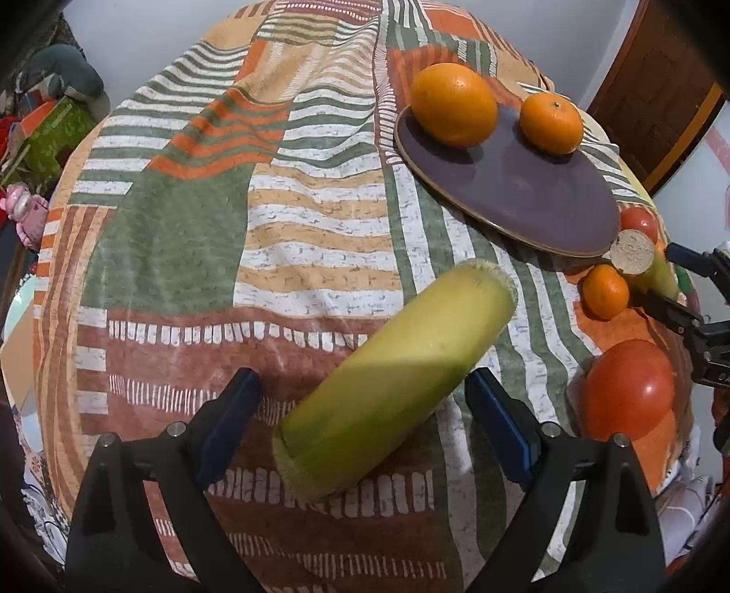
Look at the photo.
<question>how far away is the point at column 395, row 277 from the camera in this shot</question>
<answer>The z-distance from the camera to the point at column 395, row 277 is 13.1 centimetres.</answer>
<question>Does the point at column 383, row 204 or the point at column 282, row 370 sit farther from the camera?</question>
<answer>Given the point at column 383, row 204 and the point at column 282, row 370, the farther one from the lens is the point at column 383, row 204.</answer>
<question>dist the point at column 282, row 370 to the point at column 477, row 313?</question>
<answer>Taking depth into account, the point at column 282, row 370 and the point at column 477, row 313 are 8.0 centimetres apart.</answer>
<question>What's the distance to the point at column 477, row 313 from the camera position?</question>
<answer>In camera coordinates, the point at column 477, row 313 has a depth of 9.8 centimetres.</answer>
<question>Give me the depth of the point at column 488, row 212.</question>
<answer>Measured from the camera, the point at column 488, row 212 is 14.5 centimetres away.</answer>
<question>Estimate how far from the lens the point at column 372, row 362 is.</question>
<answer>In camera coordinates, the point at column 372, row 362 has a depth of 9.1 centimetres.</answer>
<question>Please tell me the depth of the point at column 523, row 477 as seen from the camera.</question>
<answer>The point at column 523, row 477 has a depth from the camera of 5.7 centimetres.</answer>
